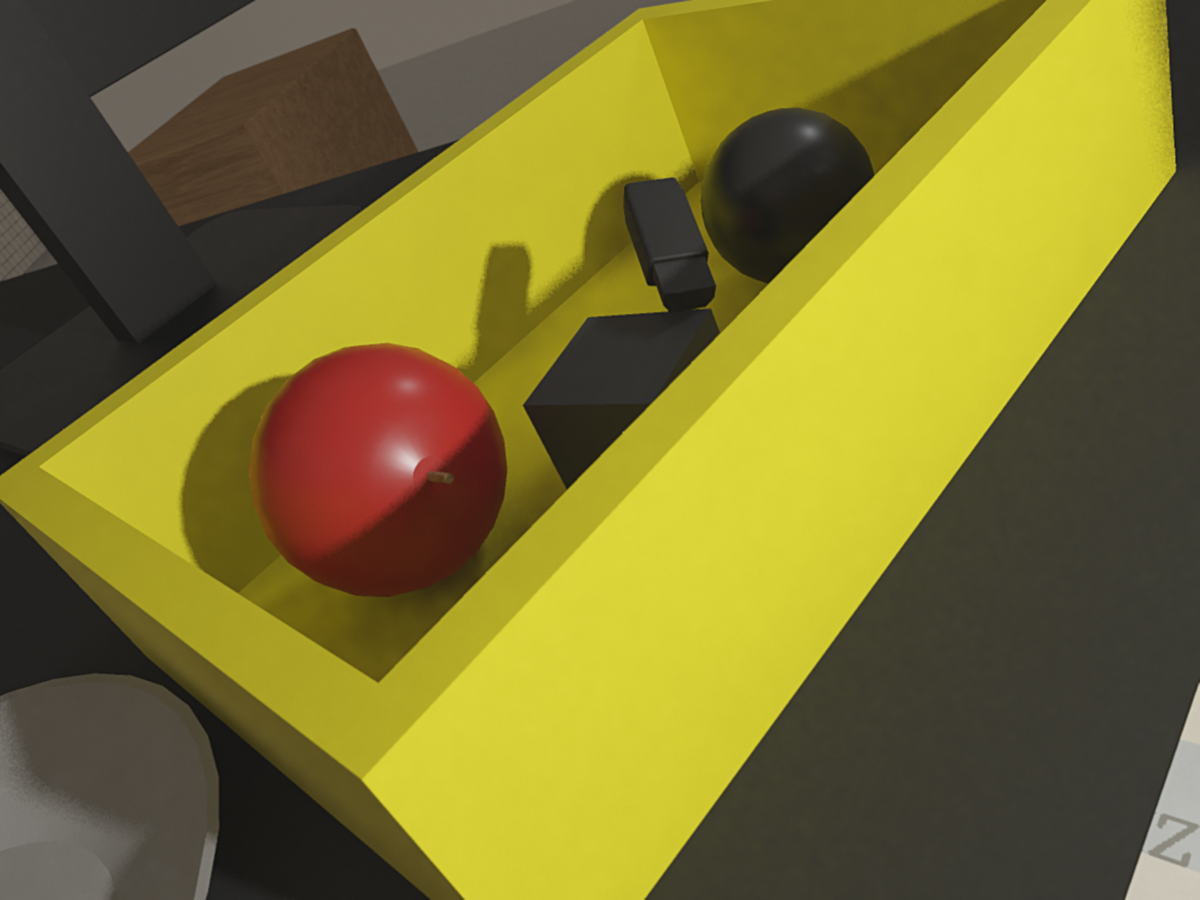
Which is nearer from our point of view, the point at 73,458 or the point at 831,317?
the point at 831,317

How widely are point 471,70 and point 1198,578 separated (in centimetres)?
471.0

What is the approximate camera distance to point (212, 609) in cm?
19.8

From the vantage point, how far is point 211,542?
32.5 centimetres

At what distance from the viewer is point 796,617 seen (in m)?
0.221

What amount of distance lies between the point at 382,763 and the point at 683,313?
0.541ft

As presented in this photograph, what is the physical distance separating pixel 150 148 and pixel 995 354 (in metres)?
1.830

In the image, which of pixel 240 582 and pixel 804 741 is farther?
pixel 240 582

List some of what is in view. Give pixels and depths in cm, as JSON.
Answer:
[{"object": "ball", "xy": [779, 187], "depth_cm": 31.3}]

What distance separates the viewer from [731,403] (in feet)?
0.629

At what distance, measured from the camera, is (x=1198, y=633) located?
201 mm

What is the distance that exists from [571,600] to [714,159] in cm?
20.4

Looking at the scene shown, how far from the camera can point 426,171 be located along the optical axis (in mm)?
361

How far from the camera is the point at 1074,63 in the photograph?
26.3cm

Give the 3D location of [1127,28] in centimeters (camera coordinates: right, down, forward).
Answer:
(14.3, -11.5, 28.1)

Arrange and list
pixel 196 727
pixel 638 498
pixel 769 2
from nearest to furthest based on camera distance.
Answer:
pixel 638 498
pixel 196 727
pixel 769 2

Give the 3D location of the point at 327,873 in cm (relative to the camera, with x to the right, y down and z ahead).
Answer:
(-6.2, 9.7, 23.6)

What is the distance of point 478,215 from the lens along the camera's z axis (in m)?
0.372
